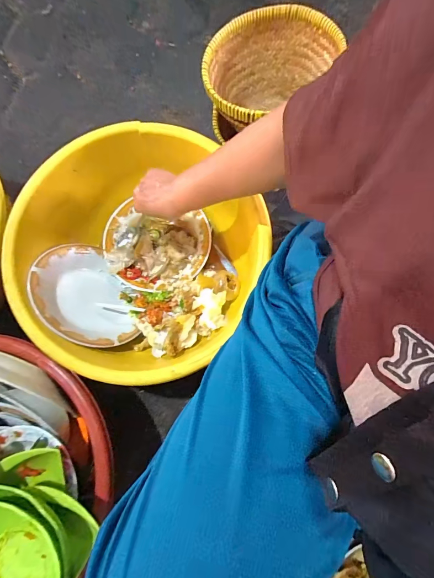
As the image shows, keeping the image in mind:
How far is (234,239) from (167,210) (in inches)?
7.75

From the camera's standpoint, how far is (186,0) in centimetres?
82.9

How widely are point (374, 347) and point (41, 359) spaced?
47.3cm

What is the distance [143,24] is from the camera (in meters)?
0.825

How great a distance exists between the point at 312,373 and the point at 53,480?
0.429 m

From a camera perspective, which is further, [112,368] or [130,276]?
[130,276]

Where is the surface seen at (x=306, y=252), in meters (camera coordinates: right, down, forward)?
(0.101, -0.040, 0.347)

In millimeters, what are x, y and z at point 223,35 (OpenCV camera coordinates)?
(10, -400, 496)

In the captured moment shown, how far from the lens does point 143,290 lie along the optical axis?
0.637 meters

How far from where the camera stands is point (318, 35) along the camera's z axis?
49.1cm

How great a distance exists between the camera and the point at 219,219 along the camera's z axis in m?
0.653

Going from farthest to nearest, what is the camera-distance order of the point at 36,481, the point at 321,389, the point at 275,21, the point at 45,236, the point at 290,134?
the point at 45,236 → the point at 275,21 → the point at 36,481 → the point at 290,134 → the point at 321,389

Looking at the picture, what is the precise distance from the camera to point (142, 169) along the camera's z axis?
615 mm

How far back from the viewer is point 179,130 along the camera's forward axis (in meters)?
0.542

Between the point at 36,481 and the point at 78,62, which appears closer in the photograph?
the point at 36,481

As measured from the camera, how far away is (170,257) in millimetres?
654

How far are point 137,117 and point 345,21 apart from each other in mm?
622

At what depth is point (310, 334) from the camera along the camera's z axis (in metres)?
0.305

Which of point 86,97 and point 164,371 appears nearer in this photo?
point 164,371

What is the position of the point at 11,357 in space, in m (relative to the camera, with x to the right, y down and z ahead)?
(-0.301, 0.101, 0.462)

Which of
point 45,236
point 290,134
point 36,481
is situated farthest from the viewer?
point 45,236

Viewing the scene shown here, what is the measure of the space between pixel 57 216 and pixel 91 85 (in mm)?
409

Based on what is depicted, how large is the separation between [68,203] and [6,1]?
0.716 metres
